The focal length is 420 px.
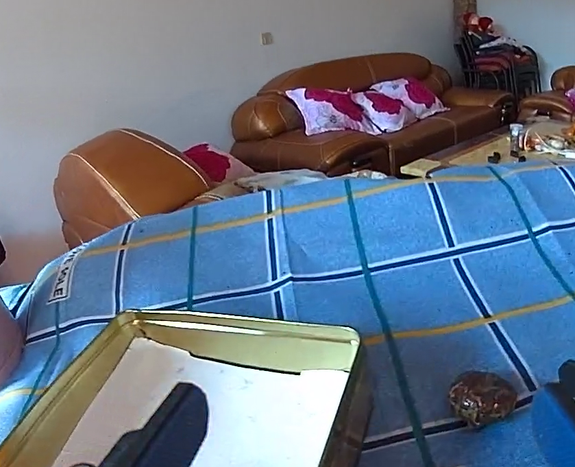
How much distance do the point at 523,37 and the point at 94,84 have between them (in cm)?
377.8

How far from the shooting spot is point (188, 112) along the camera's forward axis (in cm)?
252.7

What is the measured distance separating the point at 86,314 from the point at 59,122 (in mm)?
2148

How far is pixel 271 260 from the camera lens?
366 millimetres

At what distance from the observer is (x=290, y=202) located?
40.1 cm

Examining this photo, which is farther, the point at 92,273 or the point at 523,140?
the point at 523,140

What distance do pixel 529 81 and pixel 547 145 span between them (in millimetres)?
2369

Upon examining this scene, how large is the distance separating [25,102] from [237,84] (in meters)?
1.380

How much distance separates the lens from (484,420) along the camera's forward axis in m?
0.187

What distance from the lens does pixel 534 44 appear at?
330.7 centimetres

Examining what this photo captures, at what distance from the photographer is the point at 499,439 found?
0.188 m

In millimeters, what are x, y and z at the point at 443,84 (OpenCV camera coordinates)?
(1283, -1311, 3273)

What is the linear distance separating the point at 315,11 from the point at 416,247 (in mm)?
3035

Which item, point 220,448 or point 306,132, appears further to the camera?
point 306,132

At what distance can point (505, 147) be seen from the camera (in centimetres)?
171.7

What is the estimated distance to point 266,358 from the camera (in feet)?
0.901

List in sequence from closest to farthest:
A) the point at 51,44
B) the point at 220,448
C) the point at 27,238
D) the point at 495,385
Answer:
the point at 495,385
the point at 220,448
the point at 51,44
the point at 27,238

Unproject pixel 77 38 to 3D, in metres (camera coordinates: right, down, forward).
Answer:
(-1.239, -1.107, 1.985)

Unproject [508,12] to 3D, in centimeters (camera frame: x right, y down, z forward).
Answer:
(209.3, -232.2, 338.0)

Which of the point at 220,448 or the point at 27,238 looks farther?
the point at 27,238

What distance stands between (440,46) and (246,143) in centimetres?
247.9

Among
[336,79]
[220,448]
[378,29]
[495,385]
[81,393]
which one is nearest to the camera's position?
[495,385]

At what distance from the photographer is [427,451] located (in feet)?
0.641
